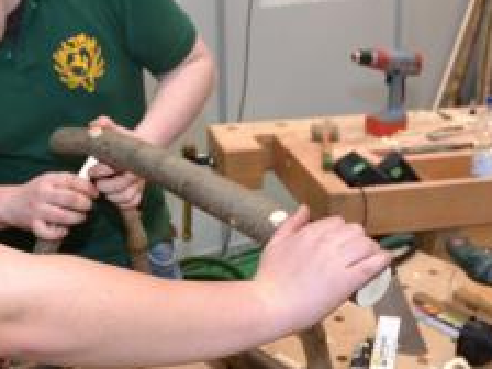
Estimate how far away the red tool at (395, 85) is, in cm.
231.6
